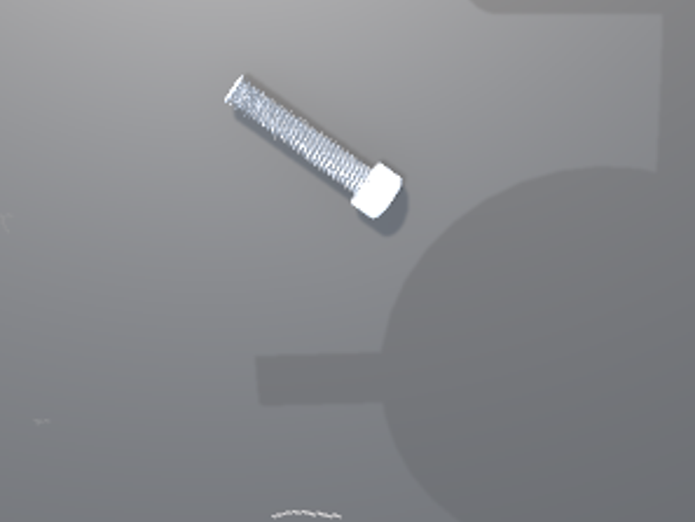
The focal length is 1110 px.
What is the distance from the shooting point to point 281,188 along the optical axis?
0.216 meters

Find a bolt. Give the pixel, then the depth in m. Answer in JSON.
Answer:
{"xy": [321, 150], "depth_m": 0.206}

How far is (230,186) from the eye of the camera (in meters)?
0.216

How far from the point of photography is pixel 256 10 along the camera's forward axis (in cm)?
20.6

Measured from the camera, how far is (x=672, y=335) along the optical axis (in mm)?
221

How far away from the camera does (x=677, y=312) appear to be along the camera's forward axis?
220 mm
